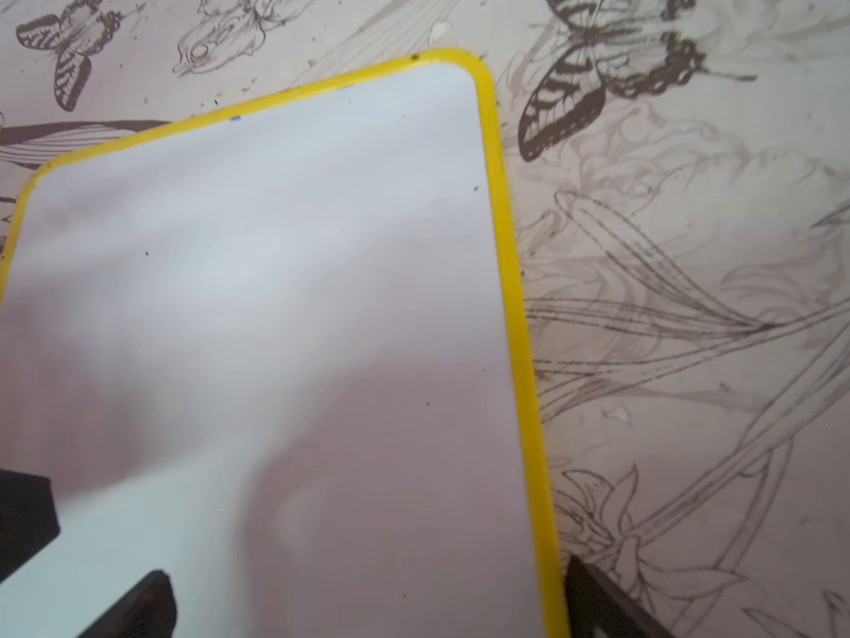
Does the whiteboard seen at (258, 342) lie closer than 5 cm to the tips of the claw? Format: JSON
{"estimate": false}

